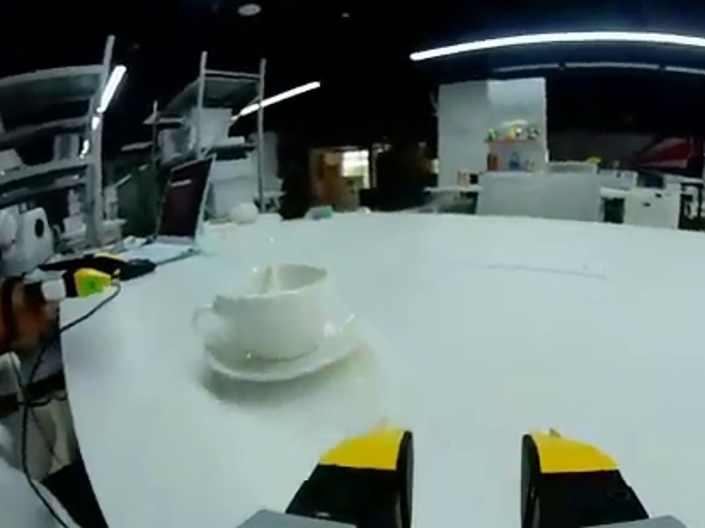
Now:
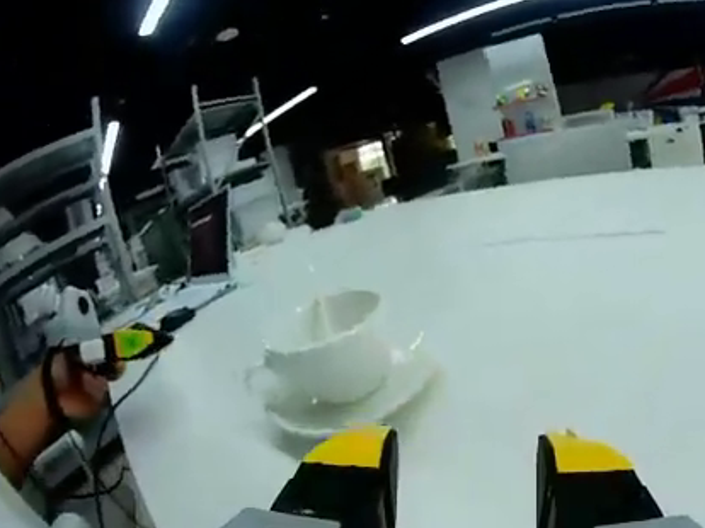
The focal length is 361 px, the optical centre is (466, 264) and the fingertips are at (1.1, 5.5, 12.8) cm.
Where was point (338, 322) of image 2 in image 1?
[284, 283]
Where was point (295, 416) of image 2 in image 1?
[230, 362]
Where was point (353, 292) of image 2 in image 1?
[305, 266]
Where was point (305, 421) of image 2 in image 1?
[238, 367]
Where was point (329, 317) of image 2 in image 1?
[278, 280]
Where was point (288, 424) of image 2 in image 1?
[221, 367]
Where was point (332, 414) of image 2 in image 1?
[264, 366]
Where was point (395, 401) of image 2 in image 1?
[319, 363]
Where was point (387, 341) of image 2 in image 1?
[325, 314]
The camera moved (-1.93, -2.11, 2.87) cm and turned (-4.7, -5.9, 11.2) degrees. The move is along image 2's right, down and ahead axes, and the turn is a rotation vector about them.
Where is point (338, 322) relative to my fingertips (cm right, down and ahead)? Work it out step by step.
In image 1: (284, 283)
Lens distortion: too large to triangulate
Depth: about 28.7 cm
Right of the camera: about -10.8 cm
Down from the camera: about 4.9 cm
From the fingertips = (right, down, depth) - fingertips = (-10.8, 4.9, 28.7) - (1.1, 5.5, 12.8) = (-11.9, -0.6, 15.9) cm
Between the fingers? no
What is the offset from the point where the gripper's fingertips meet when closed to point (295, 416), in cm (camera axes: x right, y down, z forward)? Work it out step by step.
In image 1: (230, 362)
Lens distortion: too large to triangulate
Depth: about 22.2 cm
Right of the camera: about -12.3 cm
Down from the camera: about 10.9 cm
From the fingertips = (right, down, depth) - fingertips = (-12.3, 10.9, 22.2) - (1.1, 5.5, 12.8) = (-13.4, 5.4, 9.4) cm
Between the fingers? no
